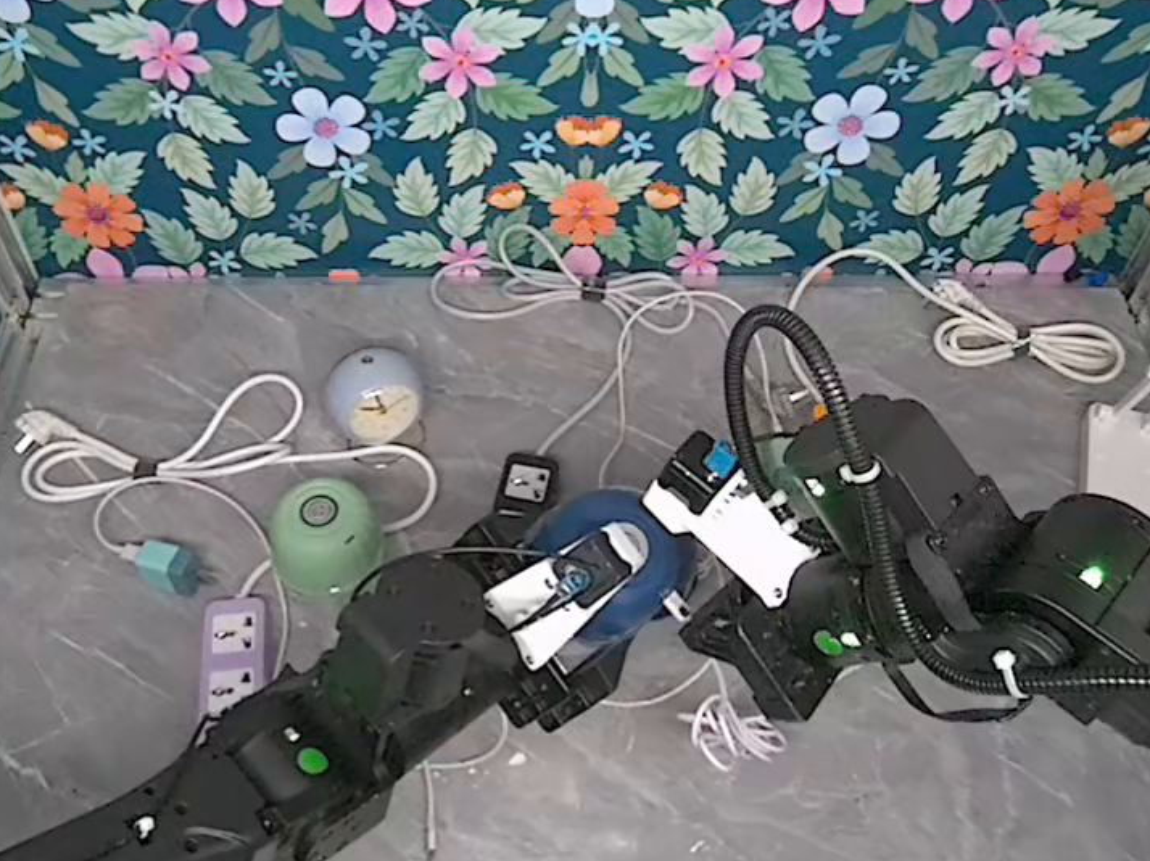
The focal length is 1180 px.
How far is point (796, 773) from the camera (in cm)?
90.1
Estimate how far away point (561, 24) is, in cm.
103.9
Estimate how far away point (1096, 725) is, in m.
0.492
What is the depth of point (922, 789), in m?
0.896
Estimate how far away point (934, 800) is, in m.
0.890
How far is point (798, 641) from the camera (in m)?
0.603
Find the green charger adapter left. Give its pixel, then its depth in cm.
(171, 568), 97.6 cm
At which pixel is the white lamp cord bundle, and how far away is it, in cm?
(978, 333), 117.3 cm
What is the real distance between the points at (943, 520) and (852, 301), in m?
0.728
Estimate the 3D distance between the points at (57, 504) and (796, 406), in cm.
68.0
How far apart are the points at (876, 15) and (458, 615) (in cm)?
71.1
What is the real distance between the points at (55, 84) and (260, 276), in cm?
27.8
